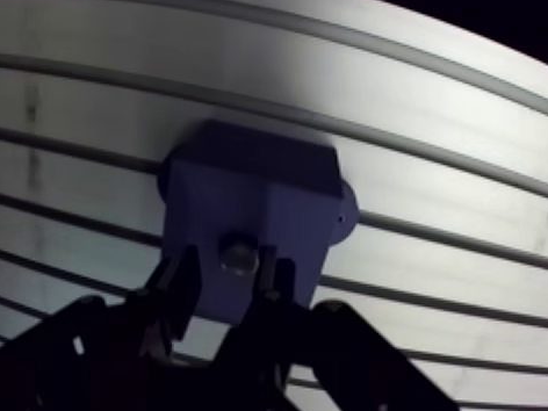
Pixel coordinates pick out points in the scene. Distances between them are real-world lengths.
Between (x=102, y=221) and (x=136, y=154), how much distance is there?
0.06m

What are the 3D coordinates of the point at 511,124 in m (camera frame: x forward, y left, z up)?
(0.231, -0.138, 0.048)

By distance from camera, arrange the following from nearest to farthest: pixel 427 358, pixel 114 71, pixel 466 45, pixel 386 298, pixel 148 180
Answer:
pixel 466 45 → pixel 114 71 → pixel 148 180 → pixel 386 298 → pixel 427 358

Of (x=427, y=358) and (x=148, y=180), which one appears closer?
(x=148, y=180)

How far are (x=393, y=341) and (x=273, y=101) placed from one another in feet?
0.62

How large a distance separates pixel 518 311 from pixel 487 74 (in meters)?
0.18

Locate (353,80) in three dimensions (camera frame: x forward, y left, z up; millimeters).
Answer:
(230, -42, 67)

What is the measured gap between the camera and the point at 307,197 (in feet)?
0.58

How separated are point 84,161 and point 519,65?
26.8 centimetres

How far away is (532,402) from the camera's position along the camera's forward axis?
0.33 meters

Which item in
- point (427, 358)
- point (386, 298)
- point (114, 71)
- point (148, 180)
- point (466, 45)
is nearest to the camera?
point (466, 45)

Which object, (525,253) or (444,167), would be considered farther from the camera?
(525,253)

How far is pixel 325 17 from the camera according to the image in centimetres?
21.8

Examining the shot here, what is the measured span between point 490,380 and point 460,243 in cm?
14.2

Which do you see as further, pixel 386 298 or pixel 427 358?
pixel 427 358

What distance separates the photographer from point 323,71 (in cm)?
23.0

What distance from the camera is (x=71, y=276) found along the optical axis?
30.7cm

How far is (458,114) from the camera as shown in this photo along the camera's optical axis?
232 millimetres

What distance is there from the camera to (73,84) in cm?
24.2

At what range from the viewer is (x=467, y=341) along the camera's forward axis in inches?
11.83

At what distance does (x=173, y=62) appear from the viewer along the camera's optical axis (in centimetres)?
23.4

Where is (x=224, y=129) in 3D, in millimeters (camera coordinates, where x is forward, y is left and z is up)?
(230, 26, 40)

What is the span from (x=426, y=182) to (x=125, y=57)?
189 millimetres
